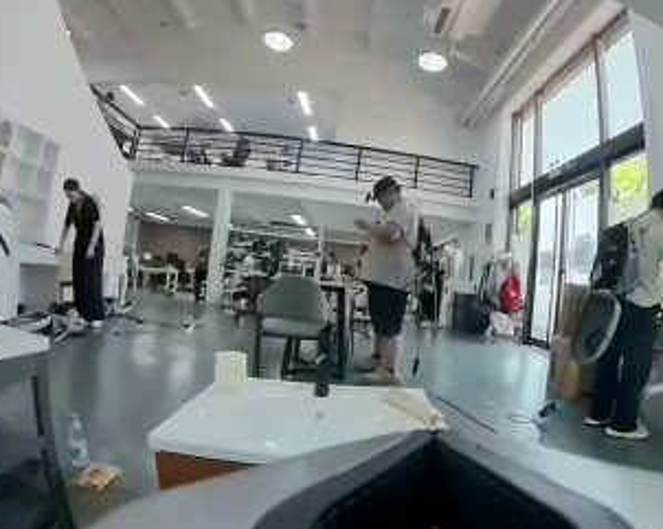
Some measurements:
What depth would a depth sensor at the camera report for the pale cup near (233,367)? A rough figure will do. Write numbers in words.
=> eighty-nine centimetres
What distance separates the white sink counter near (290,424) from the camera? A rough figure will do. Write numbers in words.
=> seventy-three centimetres
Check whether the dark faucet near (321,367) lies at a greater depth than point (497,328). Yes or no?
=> no
